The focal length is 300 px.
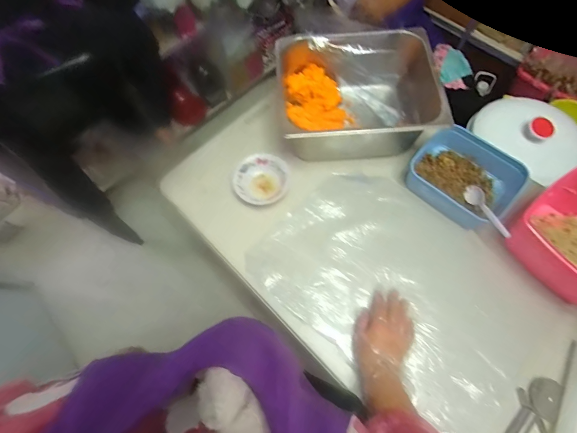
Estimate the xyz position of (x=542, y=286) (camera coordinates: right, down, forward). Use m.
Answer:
(0.470, 0.129, 0.559)

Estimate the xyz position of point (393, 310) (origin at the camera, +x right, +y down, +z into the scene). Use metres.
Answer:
(0.190, 0.171, 0.548)

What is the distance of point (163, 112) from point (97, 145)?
13.07 inches

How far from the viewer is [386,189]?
2.176 feet

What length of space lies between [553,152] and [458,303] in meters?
0.463

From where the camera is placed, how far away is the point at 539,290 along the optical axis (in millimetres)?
560

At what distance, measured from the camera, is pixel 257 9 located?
5.024 feet

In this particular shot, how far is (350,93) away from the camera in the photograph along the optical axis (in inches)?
29.13

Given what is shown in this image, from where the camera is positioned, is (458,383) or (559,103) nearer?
(458,383)

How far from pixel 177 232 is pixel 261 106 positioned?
0.916 meters

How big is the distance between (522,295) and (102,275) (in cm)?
153.3

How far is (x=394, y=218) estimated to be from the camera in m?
0.657

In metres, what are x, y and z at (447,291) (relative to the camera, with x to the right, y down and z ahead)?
(0.320, 0.151, 0.610)

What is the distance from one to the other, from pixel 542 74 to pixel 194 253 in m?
1.493

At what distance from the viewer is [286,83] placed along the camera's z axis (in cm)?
69.1

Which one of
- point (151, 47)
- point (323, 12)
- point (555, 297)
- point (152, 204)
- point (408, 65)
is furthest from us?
point (323, 12)

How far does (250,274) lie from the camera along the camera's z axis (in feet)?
1.958

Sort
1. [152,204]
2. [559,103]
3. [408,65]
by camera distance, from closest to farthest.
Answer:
[408,65] → [559,103] → [152,204]

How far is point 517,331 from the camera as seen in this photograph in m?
0.542

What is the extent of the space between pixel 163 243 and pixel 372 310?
3.872ft

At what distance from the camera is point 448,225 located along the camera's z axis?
637mm

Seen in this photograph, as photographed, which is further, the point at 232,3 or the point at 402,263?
the point at 232,3

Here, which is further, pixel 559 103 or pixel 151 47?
pixel 151 47
